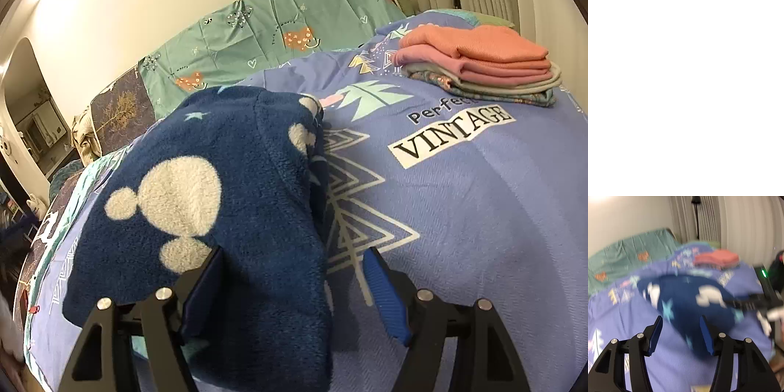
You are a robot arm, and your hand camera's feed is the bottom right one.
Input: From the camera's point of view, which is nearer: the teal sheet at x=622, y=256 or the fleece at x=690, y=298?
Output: The fleece.
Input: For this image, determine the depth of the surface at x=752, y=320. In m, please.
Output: Around 0.239 m.
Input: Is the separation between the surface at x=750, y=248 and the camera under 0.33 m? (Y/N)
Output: N.
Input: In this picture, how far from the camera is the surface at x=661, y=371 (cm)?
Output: Around 15.8 cm.
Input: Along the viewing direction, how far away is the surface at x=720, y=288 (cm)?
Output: Around 28.3 cm.
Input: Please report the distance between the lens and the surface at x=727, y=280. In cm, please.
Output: Around 42.3 cm.
